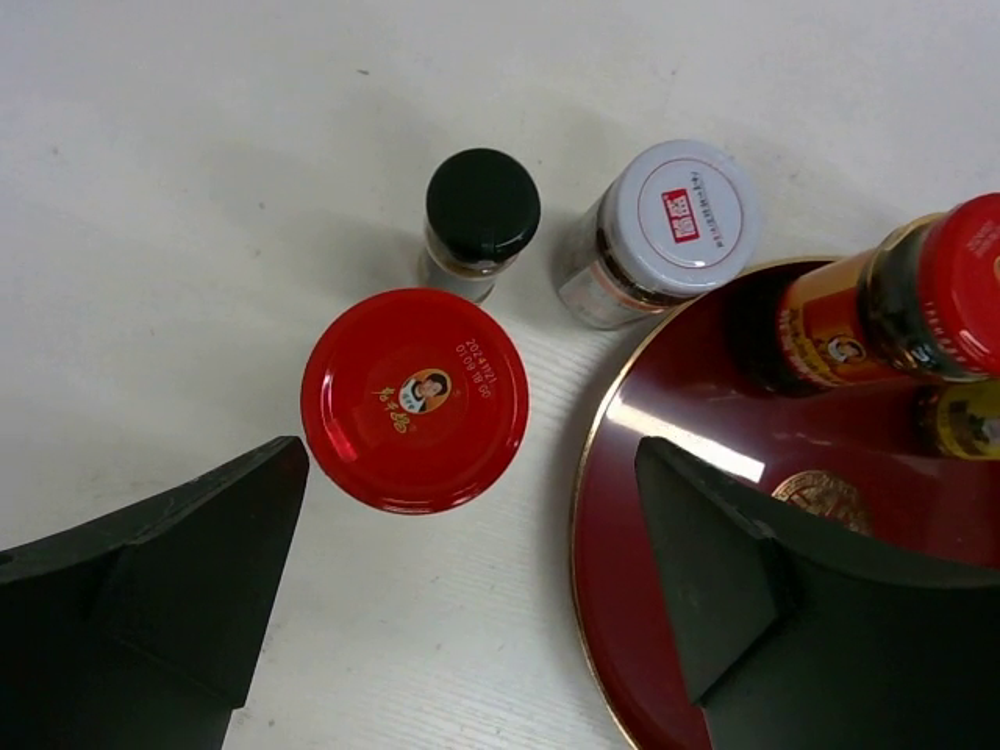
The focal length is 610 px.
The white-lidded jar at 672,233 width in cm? 5.5 centimetres.
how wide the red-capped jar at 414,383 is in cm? 6.5 centimetres.
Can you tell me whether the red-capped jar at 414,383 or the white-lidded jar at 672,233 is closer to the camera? The red-capped jar.
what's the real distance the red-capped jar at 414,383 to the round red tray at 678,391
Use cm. 19.7 centimetres.
